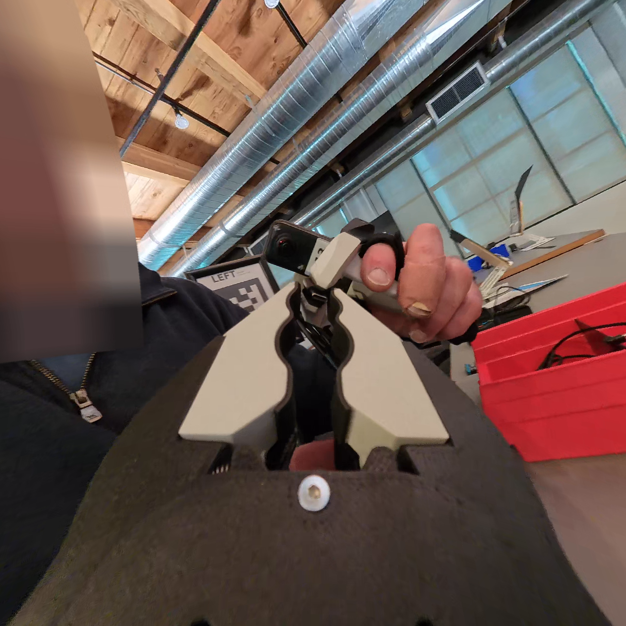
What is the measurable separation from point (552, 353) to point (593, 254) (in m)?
1.07

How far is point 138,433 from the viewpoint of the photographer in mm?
64

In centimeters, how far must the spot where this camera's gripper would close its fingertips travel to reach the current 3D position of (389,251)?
5.7

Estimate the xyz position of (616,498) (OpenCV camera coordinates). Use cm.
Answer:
(25.6, 15.6, 22.1)

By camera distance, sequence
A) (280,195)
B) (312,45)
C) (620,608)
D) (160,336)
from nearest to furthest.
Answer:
(620,608), (160,336), (312,45), (280,195)

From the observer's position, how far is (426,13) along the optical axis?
262.4cm

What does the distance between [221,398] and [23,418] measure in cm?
22.2

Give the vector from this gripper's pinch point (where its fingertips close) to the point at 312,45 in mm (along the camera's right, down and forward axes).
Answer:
(-2, -2245, 2063)

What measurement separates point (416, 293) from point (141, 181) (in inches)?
154.78

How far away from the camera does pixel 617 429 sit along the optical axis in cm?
24.7

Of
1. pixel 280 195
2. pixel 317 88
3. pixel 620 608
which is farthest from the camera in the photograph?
pixel 280 195

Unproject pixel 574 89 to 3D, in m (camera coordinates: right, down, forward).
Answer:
(3.613, -3.090, 3.632)

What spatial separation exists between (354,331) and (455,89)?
4858 millimetres

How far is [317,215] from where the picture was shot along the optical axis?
476.2 centimetres

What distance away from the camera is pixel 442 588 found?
0.129 ft

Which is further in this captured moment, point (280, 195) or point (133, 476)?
point (280, 195)

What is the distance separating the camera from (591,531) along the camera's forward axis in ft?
0.68

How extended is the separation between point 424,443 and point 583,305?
0.49 meters

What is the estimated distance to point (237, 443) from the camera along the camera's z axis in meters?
0.06

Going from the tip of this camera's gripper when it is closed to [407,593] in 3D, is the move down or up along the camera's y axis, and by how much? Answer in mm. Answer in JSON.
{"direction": "down", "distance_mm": 56}

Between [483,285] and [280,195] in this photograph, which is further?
[280,195]

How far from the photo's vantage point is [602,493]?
230 mm

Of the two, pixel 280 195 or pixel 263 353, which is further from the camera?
pixel 280 195

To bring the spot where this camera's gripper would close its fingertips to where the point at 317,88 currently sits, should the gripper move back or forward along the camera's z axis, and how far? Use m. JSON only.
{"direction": "forward", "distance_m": 2.260}

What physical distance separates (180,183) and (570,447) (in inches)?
154.90

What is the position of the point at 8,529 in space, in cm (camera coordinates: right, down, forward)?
(-17.9, 12.7, 15.5)

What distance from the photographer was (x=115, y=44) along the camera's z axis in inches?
77.39
